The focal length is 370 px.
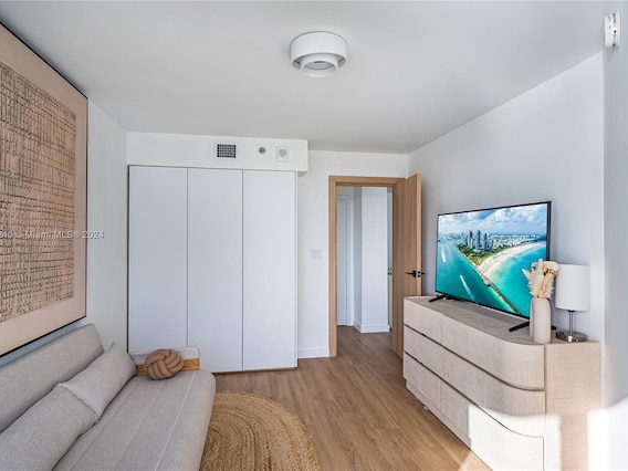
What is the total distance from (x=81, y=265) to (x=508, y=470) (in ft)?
9.84

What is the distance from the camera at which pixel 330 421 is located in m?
2.92

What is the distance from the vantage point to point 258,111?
3130 mm

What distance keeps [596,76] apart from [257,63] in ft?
6.35

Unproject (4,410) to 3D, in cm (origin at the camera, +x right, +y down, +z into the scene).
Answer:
(-128, 73, 155)

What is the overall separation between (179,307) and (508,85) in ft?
11.6

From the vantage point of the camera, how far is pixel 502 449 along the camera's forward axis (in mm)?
2167

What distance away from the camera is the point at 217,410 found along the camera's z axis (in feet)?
10.2

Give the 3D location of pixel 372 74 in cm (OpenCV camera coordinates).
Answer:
(37, -102, 237)

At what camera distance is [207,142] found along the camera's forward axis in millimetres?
3944

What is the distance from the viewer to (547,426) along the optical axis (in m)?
2.02

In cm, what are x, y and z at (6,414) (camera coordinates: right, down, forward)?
(-128, 74, 155)

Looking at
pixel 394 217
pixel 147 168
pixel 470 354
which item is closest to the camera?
pixel 470 354

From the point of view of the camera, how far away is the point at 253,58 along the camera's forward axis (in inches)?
85.2

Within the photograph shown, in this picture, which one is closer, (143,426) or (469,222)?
(143,426)

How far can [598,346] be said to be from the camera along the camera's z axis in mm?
2045

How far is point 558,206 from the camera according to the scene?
2331 millimetres

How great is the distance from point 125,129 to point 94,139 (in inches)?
32.7

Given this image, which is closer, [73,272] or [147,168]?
[73,272]

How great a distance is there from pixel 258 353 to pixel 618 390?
129 inches

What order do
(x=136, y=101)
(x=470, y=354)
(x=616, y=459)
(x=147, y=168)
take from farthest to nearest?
(x=147, y=168), (x=136, y=101), (x=470, y=354), (x=616, y=459)

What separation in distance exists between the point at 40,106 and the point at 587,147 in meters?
3.10

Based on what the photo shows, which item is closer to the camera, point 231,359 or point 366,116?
point 366,116
